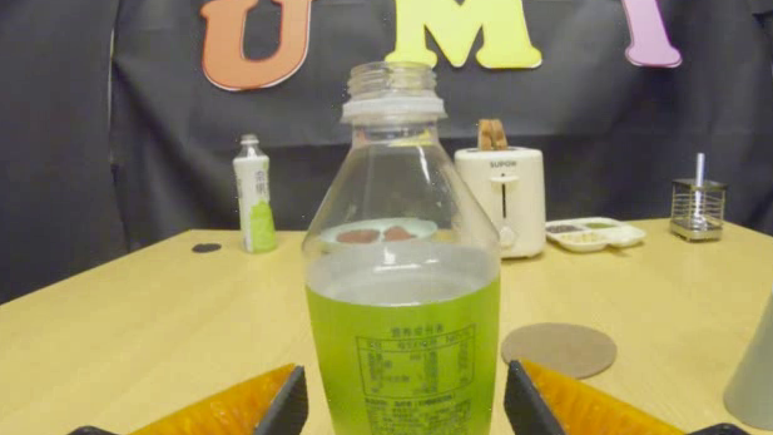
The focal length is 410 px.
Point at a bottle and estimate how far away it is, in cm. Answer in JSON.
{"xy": [399, 246], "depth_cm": 11.7}
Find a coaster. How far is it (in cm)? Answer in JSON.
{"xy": [566, 346], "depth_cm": 28.9}
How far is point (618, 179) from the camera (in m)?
0.797
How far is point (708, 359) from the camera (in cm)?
21.9
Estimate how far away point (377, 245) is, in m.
0.117
